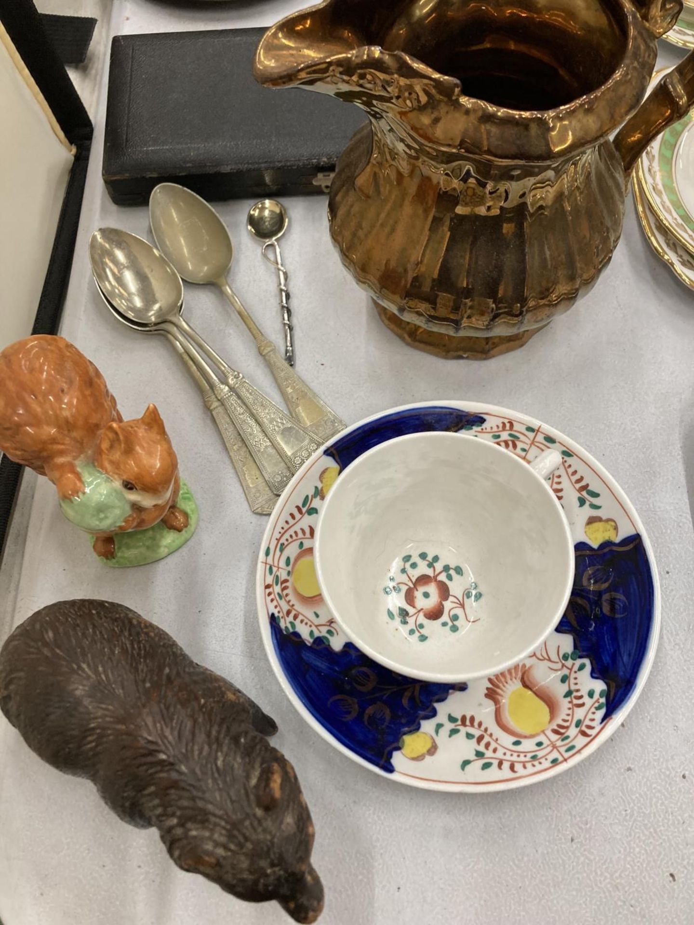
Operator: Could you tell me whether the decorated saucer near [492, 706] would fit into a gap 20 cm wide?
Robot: Yes.
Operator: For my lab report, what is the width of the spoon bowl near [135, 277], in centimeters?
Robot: About 3.1 cm, judging by the image.
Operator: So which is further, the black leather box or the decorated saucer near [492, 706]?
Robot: The black leather box, by depth.
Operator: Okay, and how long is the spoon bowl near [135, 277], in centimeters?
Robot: 4.9 cm end to end.
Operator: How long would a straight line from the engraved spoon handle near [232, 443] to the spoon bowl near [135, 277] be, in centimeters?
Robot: 8.7 cm
